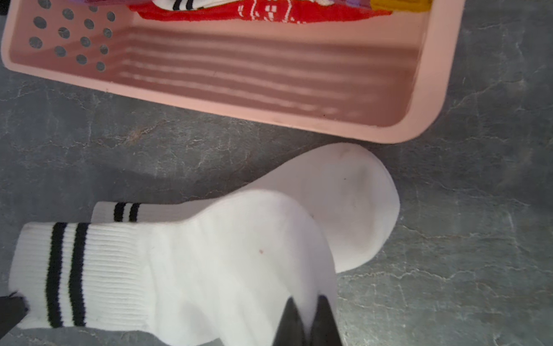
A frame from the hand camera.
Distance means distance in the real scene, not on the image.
| point (359,328) distance from point (122,251) | 167 mm |
| point (83,196) vs point (376,207) nearer camera | Point (376,207) |
| real distance point (519,285) to point (83,196) | 365 mm |
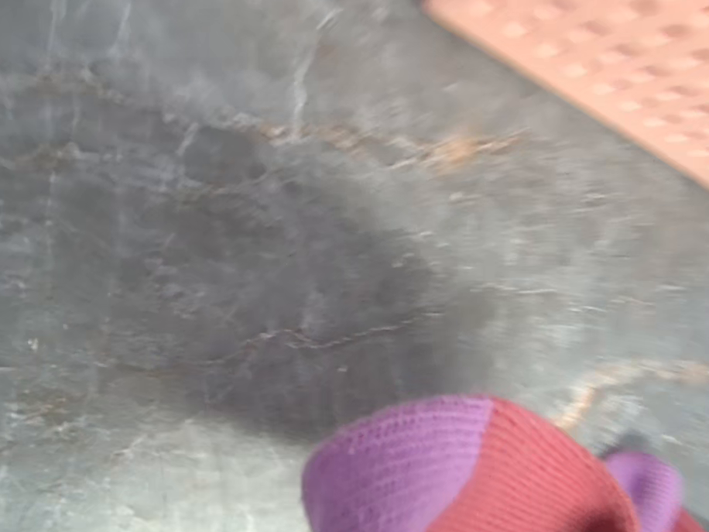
| point (255,183) distance from point (78,128) | 51 mm |
| point (590,334) vs point (78,128) nearer camera | Point (78,128) |
| real distance point (514,37) to point (18,200) | 163 mm |
